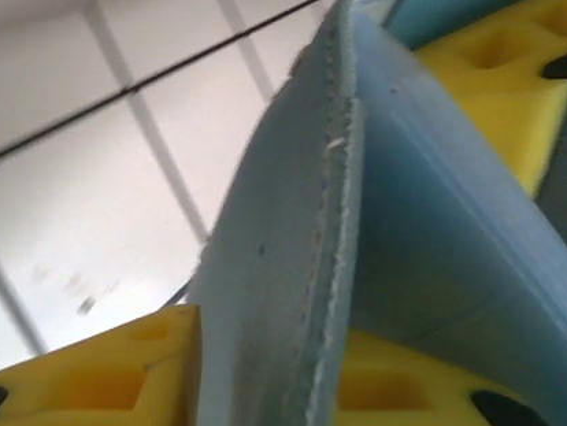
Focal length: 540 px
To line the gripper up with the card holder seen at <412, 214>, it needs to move 2.3 centimetres to the right.
